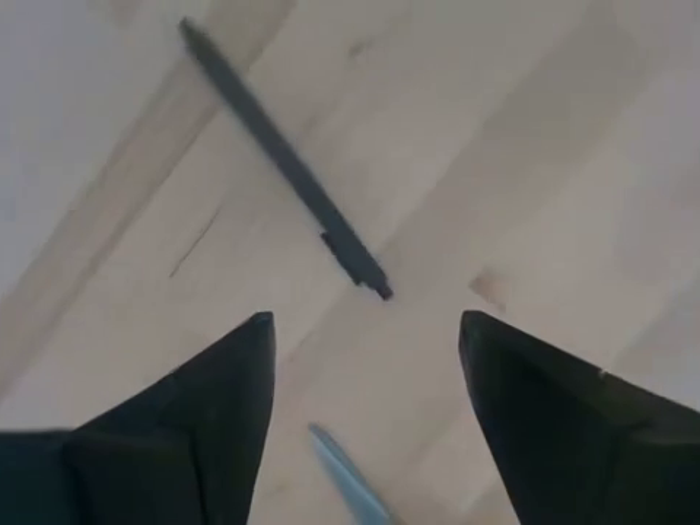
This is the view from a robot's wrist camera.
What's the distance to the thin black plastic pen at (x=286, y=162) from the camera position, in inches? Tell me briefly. Maybe 8.1 inches.
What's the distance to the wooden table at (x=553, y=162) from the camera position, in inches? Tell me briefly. Maybe 8.9 inches.
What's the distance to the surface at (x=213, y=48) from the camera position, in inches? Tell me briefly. Maybe 7.5 inches.
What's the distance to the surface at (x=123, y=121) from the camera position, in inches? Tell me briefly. Maybe 7.5 inches.
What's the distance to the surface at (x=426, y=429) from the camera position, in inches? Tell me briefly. Maybe 9.9 inches.
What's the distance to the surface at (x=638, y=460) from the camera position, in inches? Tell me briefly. Maybe 2.2 inches.
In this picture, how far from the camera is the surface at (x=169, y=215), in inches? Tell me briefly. Roughly 8.0 inches.
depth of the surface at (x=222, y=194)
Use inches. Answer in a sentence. It's about 8.0 inches away.
